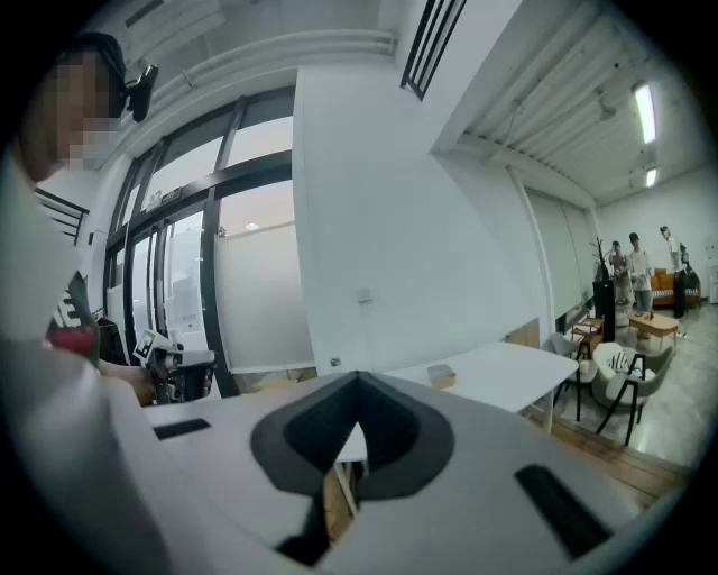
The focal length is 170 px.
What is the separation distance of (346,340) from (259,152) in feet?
7.087

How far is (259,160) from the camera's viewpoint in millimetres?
1282

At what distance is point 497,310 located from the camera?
115.3 cm

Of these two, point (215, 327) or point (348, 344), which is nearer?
point (348, 344)

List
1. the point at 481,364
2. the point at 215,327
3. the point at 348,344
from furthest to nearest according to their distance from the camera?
1. the point at 215,327
2. the point at 348,344
3. the point at 481,364

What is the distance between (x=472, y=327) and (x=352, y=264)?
98.9 centimetres

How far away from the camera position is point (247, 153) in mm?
1417

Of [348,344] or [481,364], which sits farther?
[348,344]

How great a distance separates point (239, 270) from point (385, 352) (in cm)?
134.9

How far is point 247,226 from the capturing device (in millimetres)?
1346

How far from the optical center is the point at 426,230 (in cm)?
113.1

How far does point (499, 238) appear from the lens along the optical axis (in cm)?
121.8

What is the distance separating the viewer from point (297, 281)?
131.4 cm

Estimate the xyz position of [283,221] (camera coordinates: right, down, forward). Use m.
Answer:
(-0.693, -0.587, 1.373)

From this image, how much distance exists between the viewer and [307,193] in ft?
3.487

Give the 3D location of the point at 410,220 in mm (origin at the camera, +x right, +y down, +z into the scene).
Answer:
(343, -472, 1122)

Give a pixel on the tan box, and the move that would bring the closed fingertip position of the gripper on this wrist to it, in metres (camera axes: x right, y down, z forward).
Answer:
[441, 375], offset (0.367, 0.342, 0.564)

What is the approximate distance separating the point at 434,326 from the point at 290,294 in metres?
1.109
